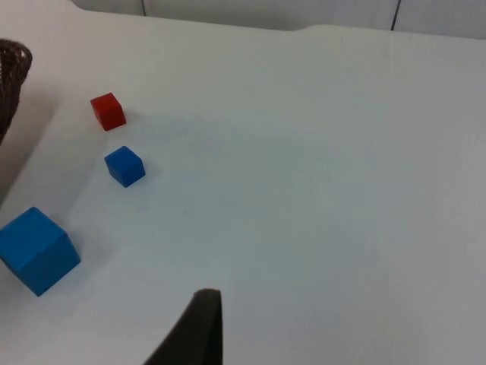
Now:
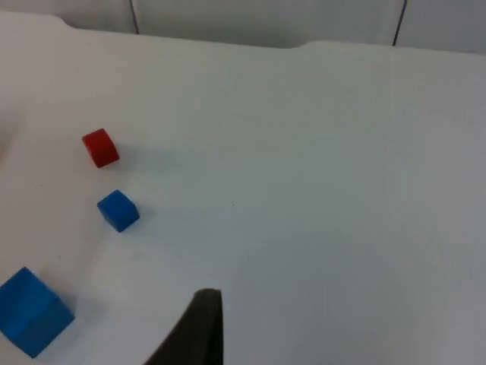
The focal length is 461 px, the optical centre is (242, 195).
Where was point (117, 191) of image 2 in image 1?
[124, 147]
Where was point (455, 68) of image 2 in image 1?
[450, 51]
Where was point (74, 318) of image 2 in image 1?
[79, 261]
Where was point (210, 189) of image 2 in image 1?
[214, 151]
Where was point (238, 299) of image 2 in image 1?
[240, 247]
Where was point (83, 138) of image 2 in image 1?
[92, 101]
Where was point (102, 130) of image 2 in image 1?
[111, 94]
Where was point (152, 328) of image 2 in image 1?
[156, 271]
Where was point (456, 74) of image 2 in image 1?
[451, 56]
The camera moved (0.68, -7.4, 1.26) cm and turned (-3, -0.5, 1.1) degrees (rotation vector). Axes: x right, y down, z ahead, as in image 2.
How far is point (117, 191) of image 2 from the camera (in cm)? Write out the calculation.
Same point in image 1: (124, 147)
Lens distortion: small
Corrected for the turn = (124, 147) rotated by (3, 0.5, -1.1) degrees = (126, 125)
Parallax in y = 125 - 191 = -66 px
Pixels from centre = 125 - 195 = -70 px
Depth = (focal length * move down - pixels from centre * move ahead) / parallax = (461 * (-7.4) - (-70) * 1.26) / (-66) = (-3411.4 - (-88.2)) / (-66) = -3323.2 / (-66) = 50.4 cm
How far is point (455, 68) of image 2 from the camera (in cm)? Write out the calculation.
Same point in image 1: (450, 51)
Lens distortion: small
Corrected for the turn = (450, 51) rotated by (3, 0.5, -1.1) degrees = (456, 19)
Parallax in y = 19 - 68 = -49 px
Pixels from centre = 19 - 195 = -176 px
Depth = (focal length * move down - pixels from centre * move ahead) / parallax = (461 * (-7.4) - (-176) * 1.26) / (-49) = (-3411.4 - (-221.76)) / (-49) = -3189.64 / (-49) = 65.1 cm
